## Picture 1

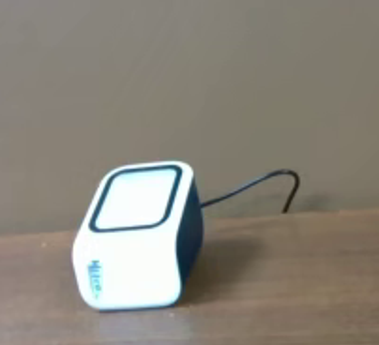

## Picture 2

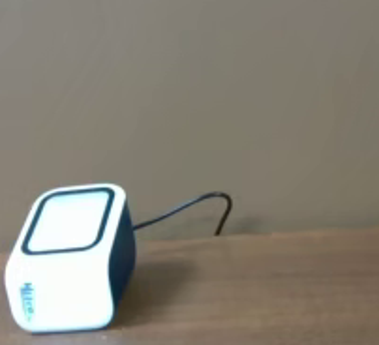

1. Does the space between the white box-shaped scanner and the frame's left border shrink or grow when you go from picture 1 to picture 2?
Shrink
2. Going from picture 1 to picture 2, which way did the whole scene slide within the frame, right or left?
Left
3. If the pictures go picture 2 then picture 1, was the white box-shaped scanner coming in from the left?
Yes
